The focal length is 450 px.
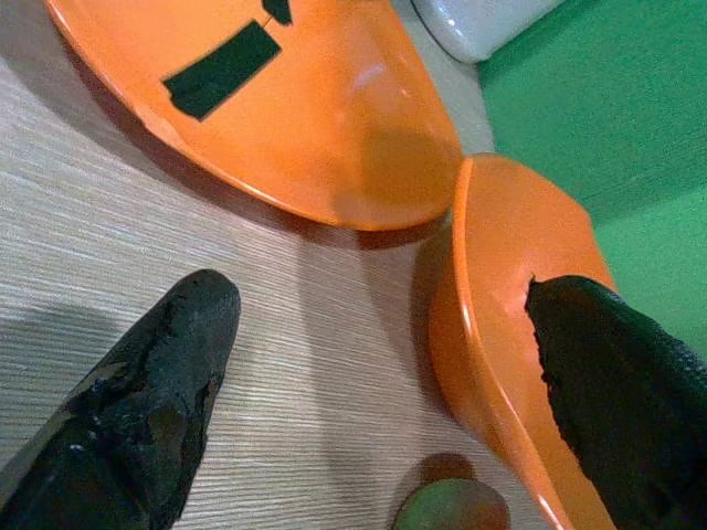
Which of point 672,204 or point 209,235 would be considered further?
point 672,204

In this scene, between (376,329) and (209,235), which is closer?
(209,235)

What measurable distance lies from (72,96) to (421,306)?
14.7 centimetres

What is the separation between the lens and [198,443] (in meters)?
0.075

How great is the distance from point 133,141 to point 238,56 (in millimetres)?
58

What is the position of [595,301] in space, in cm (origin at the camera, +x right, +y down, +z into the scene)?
(4.4, 0.7, 8.1)

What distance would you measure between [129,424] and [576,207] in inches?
9.41

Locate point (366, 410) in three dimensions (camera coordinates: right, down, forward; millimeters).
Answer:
(4, 52, 157)

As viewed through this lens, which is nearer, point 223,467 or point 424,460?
point 223,467

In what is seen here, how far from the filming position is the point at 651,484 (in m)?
0.063

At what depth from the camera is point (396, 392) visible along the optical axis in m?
0.170

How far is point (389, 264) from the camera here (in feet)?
0.637

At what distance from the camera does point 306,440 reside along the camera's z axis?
13.6cm

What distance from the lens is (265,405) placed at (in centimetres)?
13.1

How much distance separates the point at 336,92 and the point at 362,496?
16.3cm

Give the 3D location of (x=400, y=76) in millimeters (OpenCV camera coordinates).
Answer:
(25, -101, 243)

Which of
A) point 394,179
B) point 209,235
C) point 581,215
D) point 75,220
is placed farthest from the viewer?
point 581,215

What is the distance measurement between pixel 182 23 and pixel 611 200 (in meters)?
0.257

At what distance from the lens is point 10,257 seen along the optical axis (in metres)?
0.099

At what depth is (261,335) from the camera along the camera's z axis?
0.137m

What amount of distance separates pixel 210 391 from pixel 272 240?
0.254 feet

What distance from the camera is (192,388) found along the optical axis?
0.240 feet

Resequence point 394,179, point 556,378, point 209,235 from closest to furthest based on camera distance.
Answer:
point 556,378, point 209,235, point 394,179
